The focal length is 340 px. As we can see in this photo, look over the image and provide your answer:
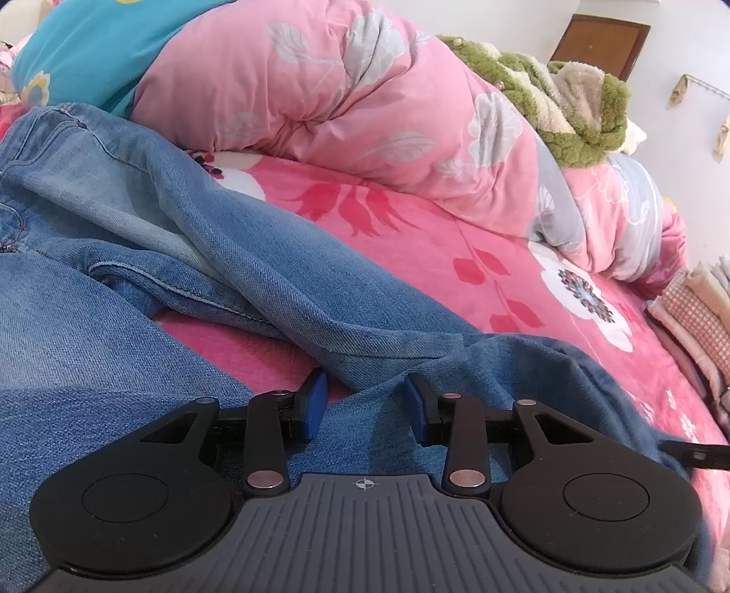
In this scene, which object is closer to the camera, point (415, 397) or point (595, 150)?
point (415, 397)

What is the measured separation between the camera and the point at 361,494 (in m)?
0.061

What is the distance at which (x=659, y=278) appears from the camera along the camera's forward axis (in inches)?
25.38

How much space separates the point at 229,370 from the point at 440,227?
1.041ft

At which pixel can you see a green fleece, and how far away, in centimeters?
(561, 100), 39.5 centimeters

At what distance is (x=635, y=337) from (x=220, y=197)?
2.069 feet

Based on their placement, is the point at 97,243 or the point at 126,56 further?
the point at 126,56

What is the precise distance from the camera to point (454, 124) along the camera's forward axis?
349 mm

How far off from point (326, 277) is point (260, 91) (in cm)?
21.3

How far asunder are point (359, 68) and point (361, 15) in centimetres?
7.5

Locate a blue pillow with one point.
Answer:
(95,46)

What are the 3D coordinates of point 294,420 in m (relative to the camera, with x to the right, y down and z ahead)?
(-0.021, 0.035, 0.095)

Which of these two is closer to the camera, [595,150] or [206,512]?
[206,512]

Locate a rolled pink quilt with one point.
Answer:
[356, 105]

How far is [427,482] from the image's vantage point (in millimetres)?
65

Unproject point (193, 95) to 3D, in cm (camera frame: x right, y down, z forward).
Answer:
(-15.1, -18.1, 23.3)

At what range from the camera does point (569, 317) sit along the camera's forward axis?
1.248ft

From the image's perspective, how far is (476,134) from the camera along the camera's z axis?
37.6 centimetres

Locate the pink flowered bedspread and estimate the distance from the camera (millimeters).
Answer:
(456,255), 358 millimeters

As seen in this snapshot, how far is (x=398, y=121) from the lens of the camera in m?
0.326

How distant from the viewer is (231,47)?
226 millimetres
